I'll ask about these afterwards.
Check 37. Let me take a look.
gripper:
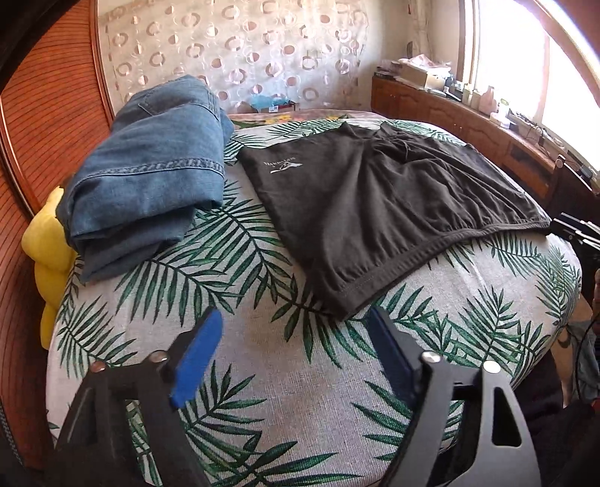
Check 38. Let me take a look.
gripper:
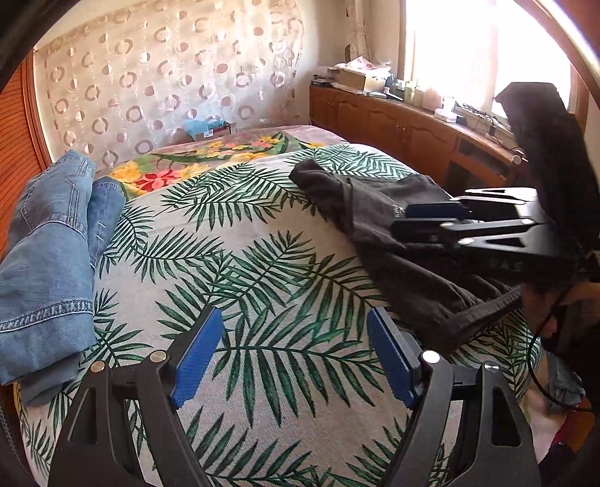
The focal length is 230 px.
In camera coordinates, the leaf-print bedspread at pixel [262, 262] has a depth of 21 cm.
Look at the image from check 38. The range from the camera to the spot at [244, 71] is 148 cm.
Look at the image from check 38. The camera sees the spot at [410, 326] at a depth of 16 cm.
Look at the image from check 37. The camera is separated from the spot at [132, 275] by 16 cm.
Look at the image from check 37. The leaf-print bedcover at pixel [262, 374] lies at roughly 11 cm from the camera.
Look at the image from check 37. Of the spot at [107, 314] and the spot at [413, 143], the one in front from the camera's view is the spot at [107, 314].
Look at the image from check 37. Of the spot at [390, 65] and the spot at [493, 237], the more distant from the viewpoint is the spot at [390, 65].
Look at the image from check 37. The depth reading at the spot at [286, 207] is 20 cm.
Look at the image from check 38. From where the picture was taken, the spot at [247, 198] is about 29 cm away.
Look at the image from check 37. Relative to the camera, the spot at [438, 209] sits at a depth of 19 cm.
